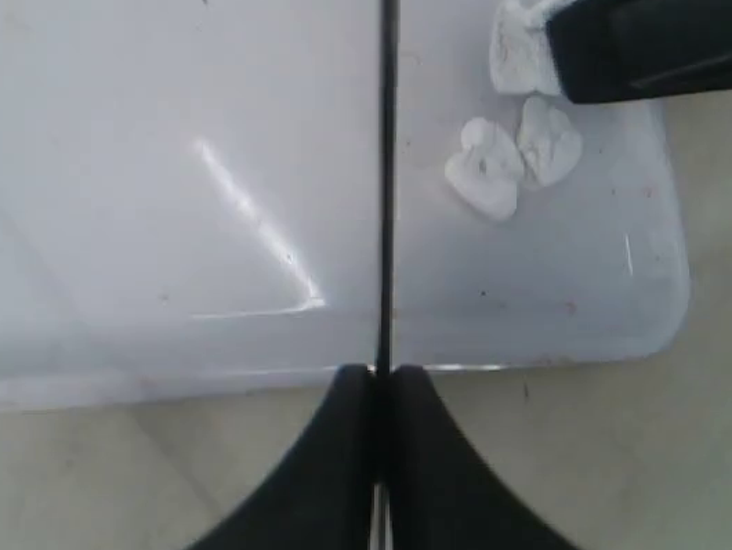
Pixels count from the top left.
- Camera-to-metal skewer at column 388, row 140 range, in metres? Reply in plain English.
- Measured from the camera, the metal skewer at column 388, row 140 is 0.204 metres away.
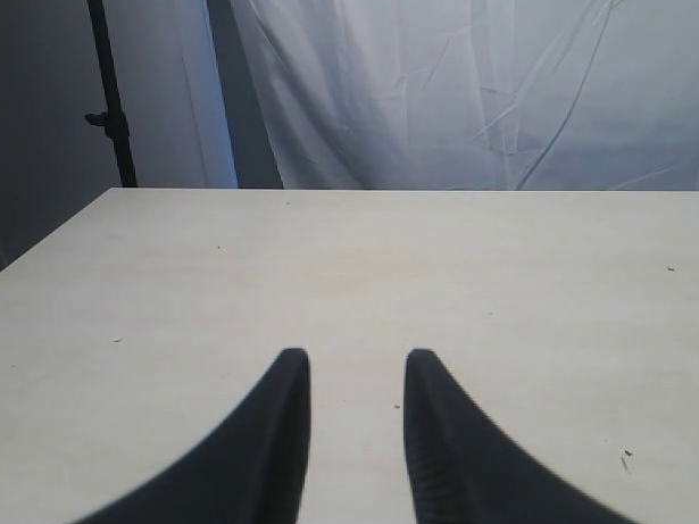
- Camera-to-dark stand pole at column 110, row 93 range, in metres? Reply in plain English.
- Measured from the camera, the dark stand pole at column 110, row 93 is 0.683 metres away.
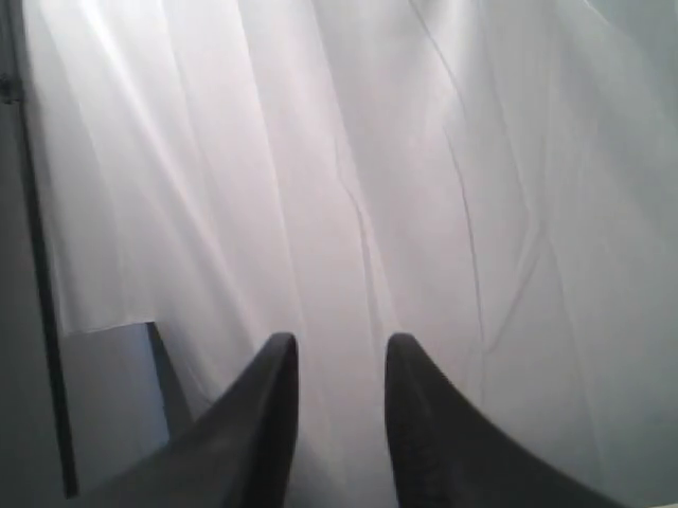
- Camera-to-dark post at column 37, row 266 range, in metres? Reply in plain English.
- Measured from the camera, the dark post at column 37, row 266 is 0.735 metres away.
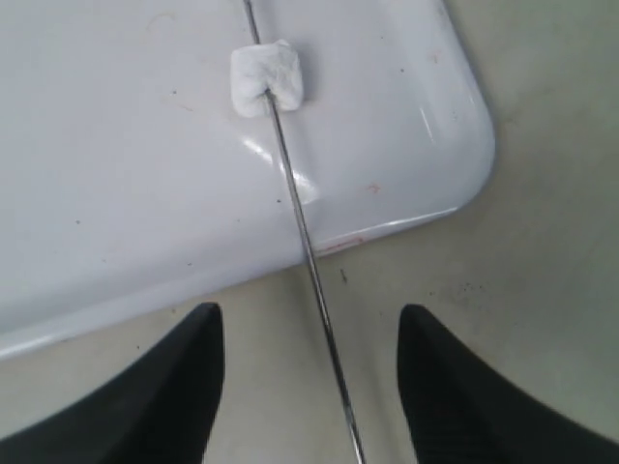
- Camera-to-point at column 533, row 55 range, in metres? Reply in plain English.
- Measured from the camera, the point at column 533, row 55 is 0.190 metres away.
